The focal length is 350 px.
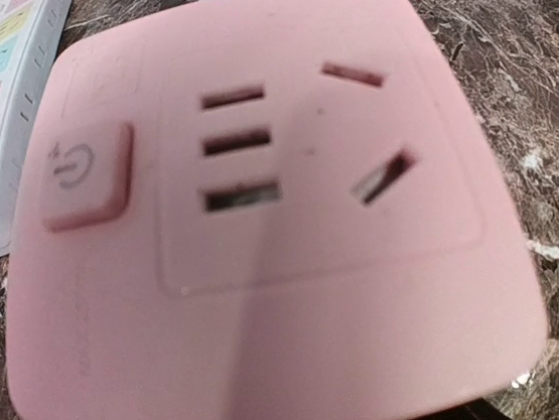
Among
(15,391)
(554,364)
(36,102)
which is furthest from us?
(36,102)

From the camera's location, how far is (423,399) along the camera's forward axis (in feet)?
0.08

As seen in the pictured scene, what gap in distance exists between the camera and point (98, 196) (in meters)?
0.03

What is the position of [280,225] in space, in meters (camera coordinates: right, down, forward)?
(0.000, 0.001, 0.031)

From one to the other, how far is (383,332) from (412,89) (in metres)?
0.03

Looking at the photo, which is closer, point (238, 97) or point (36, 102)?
point (238, 97)

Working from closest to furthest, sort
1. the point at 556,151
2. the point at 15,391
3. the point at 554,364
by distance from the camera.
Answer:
the point at 15,391 < the point at 554,364 < the point at 556,151

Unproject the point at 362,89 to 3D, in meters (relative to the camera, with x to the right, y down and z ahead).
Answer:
(0.009, -0.013, 0.036)

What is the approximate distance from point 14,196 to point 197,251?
0.15 meters

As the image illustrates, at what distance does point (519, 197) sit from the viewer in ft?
0.38

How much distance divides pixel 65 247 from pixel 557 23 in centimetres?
27.5

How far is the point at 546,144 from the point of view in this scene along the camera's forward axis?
0.12m

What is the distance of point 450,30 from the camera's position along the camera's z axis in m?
0.15

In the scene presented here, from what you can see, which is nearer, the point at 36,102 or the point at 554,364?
the point at 554,364

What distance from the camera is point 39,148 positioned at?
3.9 cm

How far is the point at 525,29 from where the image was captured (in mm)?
153

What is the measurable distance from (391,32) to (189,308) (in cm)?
4.0

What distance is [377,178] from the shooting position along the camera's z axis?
0.102ft

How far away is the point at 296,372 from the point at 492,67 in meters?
0.18

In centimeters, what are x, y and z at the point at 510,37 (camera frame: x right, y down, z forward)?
(13.2, -9.9, 15.1)

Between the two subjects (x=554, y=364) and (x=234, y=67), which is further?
(x=554, y=364)

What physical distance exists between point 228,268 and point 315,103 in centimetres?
1.9

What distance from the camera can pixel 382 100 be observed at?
0.04 metres
